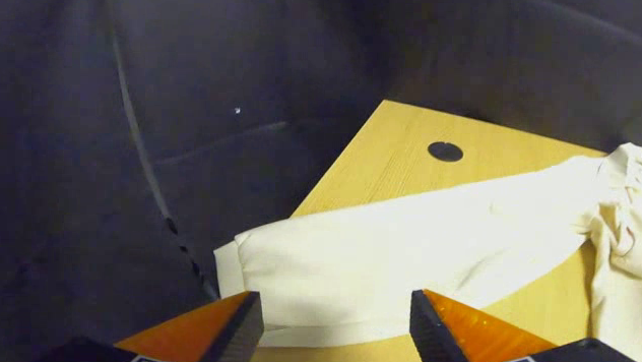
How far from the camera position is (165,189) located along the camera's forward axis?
529 millimetres

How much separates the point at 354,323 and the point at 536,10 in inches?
19.30

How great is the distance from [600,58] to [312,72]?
1.607 feet

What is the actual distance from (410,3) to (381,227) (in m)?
0.36

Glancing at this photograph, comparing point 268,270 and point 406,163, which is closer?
point 268,270

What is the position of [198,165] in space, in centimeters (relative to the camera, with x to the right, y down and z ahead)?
(-22.0, -2.8, 55.4)

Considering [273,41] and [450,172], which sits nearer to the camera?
[450,172]

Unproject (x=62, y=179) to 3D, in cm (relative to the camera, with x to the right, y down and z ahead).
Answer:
(-38.7, 1.1, 37.3)

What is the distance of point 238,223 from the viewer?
674 millimetres

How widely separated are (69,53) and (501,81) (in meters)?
0.65

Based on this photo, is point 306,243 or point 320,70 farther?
point 320,70

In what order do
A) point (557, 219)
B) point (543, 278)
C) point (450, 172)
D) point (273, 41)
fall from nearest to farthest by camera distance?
1. point (543, 278)
2. point (557, 219)
3. point (450, 172)
4. point (273, 41)

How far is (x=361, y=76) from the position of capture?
532 mm

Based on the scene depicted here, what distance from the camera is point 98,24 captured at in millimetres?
323

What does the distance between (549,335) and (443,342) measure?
230 millimetres

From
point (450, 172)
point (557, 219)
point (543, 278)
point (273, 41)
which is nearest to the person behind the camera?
point (543, 278)

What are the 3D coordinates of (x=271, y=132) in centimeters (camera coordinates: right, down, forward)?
(-9.6, -10.5, 61.6)

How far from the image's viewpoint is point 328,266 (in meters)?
0.30

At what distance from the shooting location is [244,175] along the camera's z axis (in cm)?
62.8

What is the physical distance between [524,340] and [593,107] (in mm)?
516

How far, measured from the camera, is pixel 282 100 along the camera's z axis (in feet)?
1.92

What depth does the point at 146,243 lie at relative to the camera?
52.9cm

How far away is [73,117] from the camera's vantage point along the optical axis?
358mm
